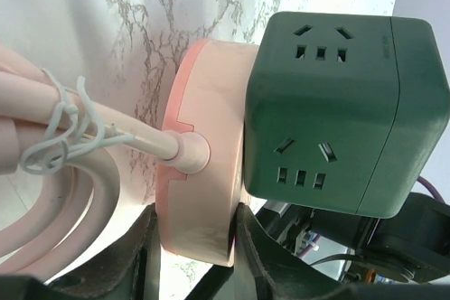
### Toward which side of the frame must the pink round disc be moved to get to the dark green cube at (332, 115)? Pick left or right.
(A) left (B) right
(B)

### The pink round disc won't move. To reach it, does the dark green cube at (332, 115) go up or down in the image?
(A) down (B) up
(A)

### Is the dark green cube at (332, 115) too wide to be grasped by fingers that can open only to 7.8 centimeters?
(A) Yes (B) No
(B)

